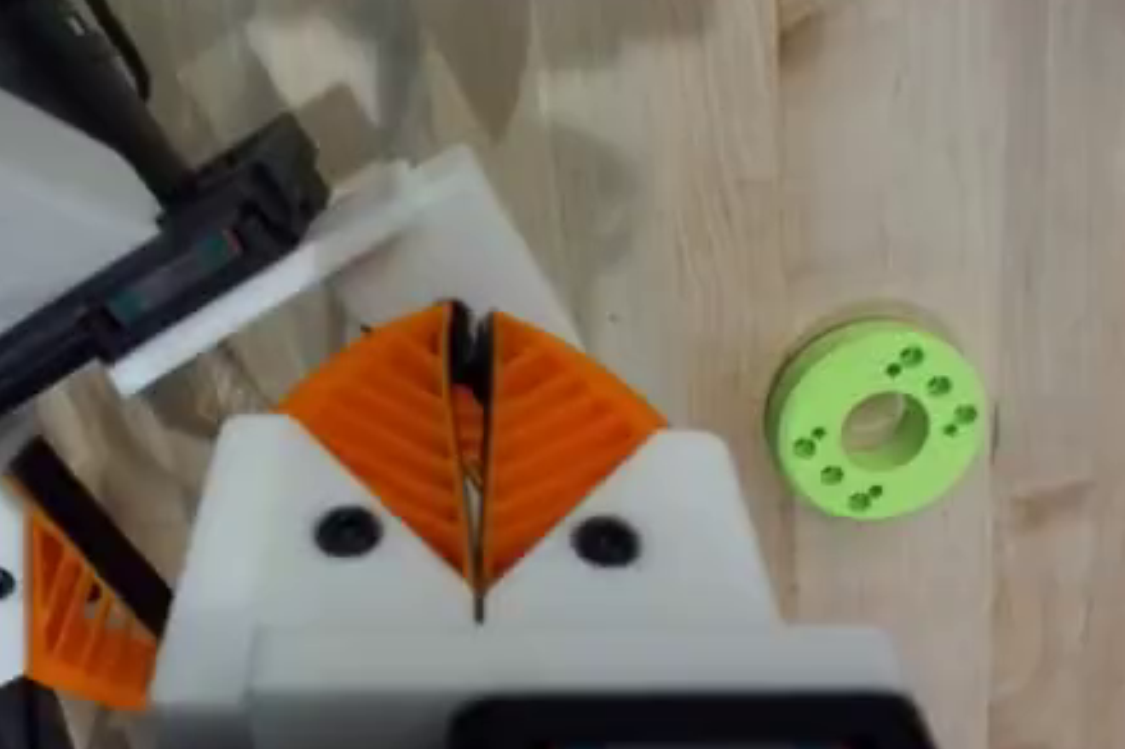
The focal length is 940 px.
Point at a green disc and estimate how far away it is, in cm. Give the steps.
Location: (878, 405)
Edges: (796, 486), (956, 350)
Span in the image = √((956 − 796)² + (486 − 350)²) = 210 px
Real span ≈ 8.6 cm
Distance = focal length × real span ÷ span in the image = 940 × 8.6 ÷ 210 = 38.5 cm
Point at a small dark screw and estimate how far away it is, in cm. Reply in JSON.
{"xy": [349, 527], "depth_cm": 12.2}
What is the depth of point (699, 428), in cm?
41.3
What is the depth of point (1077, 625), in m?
0.45
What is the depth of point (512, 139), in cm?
37.3
